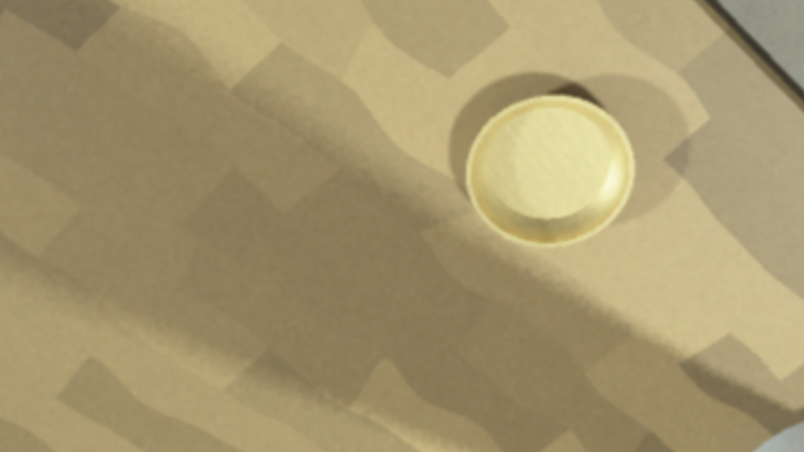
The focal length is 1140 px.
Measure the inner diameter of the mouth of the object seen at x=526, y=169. around 48 mm
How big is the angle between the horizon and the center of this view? around 61°
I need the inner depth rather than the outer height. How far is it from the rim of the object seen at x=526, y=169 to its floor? around 7 mm
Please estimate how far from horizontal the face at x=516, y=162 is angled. around 0°
